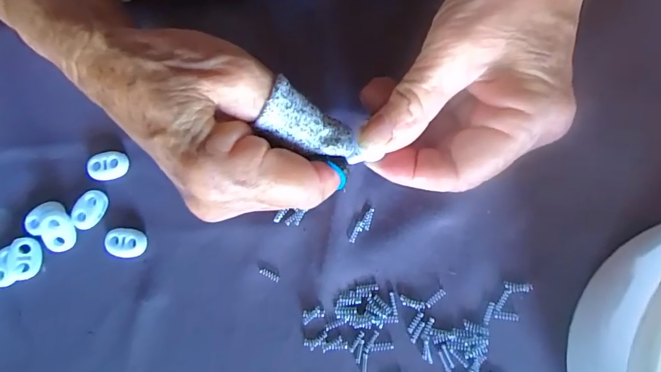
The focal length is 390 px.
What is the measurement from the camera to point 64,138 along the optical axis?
0.231 meters

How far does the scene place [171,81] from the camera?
14.3 cm

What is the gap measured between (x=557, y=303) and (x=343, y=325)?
0.351 ft

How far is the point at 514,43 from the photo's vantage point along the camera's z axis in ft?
0.493

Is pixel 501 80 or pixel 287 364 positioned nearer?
pixel 501 80

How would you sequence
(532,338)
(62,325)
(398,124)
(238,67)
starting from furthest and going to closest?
(62,325)
(532,338)
(398,124)
(238,67)

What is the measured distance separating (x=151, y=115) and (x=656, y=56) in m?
0.248

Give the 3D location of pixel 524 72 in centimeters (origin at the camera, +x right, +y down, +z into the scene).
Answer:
(7.4, -4.3, 15.1)

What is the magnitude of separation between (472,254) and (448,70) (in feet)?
0.314

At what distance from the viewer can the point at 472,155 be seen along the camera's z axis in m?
0.162

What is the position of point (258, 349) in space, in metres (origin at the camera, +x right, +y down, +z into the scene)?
(-0.038, 0.086, 0.205)

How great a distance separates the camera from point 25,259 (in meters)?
0.214

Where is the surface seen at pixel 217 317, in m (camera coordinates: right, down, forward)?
(-0.060, 0.070, 0.207)

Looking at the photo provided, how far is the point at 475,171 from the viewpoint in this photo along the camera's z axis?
0.533 ft

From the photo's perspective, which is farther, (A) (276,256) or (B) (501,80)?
(A) (276,256)

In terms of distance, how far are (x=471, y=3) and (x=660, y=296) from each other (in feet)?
0.398

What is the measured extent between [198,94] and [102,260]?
0.429ft

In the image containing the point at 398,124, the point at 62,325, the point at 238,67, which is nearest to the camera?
the point at 238,67

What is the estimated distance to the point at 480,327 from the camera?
19.6cm

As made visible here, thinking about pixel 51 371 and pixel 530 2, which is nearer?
pixel 530 2

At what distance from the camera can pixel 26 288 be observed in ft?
0.717

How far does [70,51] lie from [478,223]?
199 millimetres

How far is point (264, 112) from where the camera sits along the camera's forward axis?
0.501 ft
